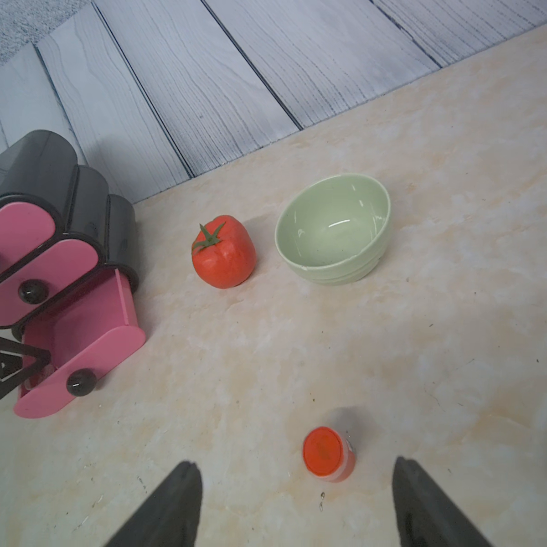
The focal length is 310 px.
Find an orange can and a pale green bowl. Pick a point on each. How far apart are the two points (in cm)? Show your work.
Orange can: pixel (329, 456), depth ≈ 21.2 cm
Pale green bowl: pixel (332, 224), depth ≈ 33.7 cm
Gap in the image plane ≈ 17.5 cm
Depth gap = 33.7 - 21.2 = 12.5 cm
Distance = √(gap in the image plane² + depth gap²) = √(17.5² + 12.5²) = 21.5 cm
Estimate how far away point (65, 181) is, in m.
0.407
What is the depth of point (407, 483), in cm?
8.2
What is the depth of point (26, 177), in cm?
35.5
